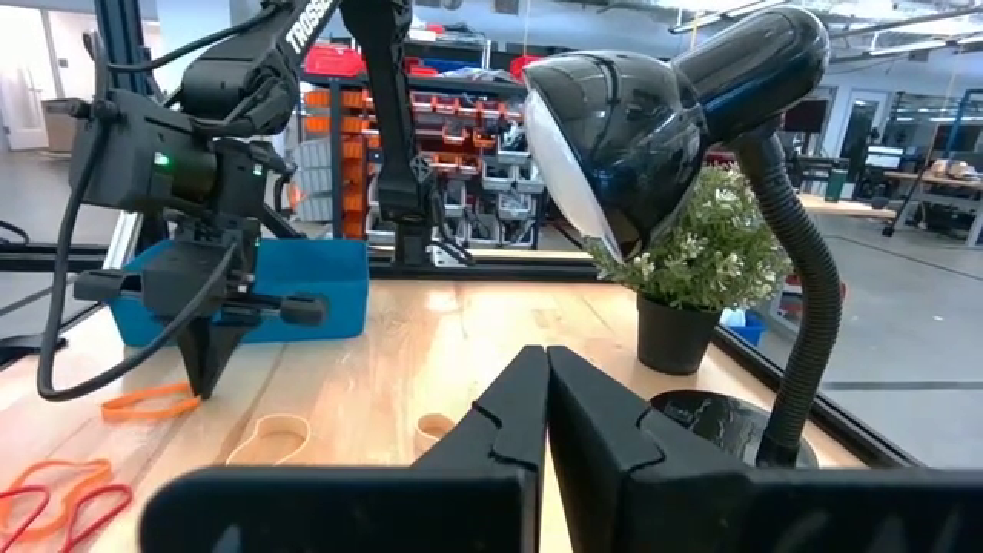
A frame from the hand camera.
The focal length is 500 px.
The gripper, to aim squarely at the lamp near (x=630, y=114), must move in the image up.
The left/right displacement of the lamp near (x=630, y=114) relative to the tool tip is 6.1cm to the right.
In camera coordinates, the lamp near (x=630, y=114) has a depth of 26.1cm.
